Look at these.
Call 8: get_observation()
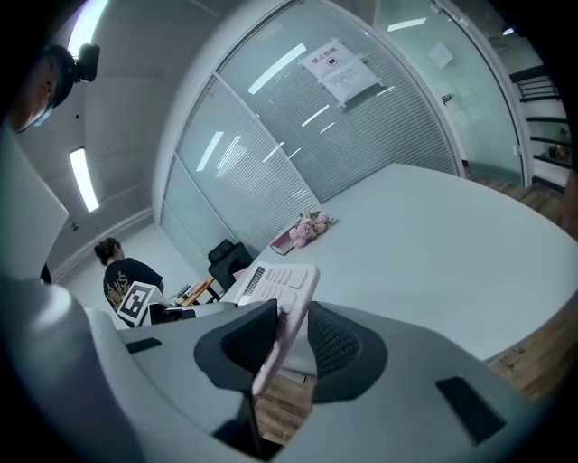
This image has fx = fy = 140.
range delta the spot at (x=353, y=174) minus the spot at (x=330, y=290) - 2 feet
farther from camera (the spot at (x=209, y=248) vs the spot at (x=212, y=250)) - The spot at (x=209, y=248)
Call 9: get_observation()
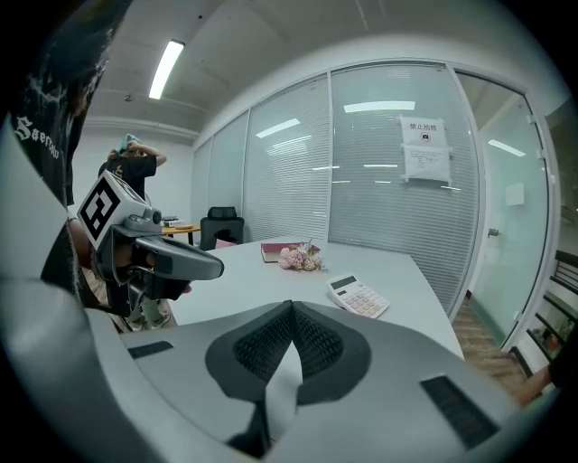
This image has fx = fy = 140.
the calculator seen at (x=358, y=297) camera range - 1 foot
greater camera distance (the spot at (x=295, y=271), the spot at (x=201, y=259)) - The spot at (x=295, y=271)
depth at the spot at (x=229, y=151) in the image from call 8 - 4 feet
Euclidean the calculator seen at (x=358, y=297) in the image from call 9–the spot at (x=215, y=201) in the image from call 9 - 8 feet
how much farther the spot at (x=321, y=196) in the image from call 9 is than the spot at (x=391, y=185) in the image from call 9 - 1 foot
